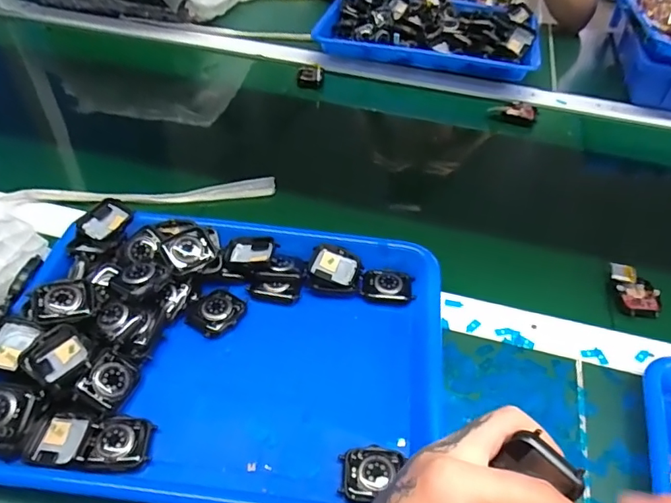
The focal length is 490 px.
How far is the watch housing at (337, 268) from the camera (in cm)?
44.2
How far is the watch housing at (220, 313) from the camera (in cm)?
41.2
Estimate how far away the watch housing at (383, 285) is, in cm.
44.0
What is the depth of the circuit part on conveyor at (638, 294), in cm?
45.9
